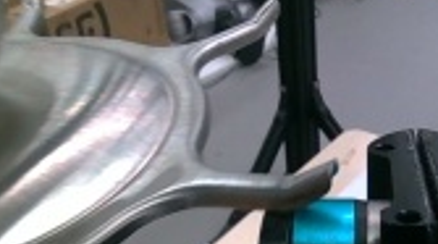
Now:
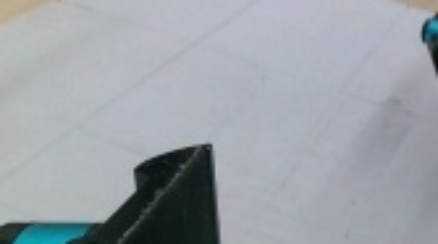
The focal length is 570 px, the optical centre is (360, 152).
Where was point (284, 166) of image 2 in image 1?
out of view
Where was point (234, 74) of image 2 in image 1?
out of view
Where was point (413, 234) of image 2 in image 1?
out of view
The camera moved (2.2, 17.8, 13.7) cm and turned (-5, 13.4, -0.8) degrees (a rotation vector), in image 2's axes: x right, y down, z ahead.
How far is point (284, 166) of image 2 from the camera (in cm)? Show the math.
Same point in image 1: out of view, so can't triangulate
Depth ≈ 35.0 cm
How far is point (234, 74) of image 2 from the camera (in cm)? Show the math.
Same point in image 1: out of view, so can't triangulate
Depth ≈ 42.5 cm
